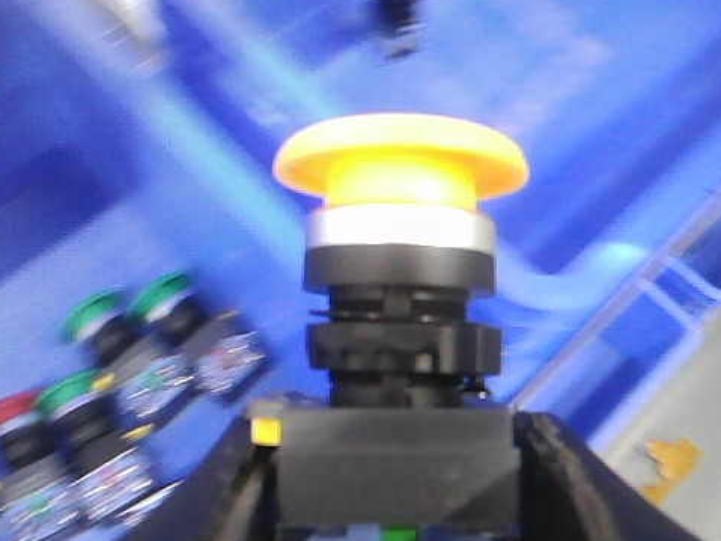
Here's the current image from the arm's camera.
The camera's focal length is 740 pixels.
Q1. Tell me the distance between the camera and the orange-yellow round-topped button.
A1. About 92 millimeters.

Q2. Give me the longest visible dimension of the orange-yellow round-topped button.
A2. About 33 millimeters.

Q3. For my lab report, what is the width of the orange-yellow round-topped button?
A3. About 11 millimeters.

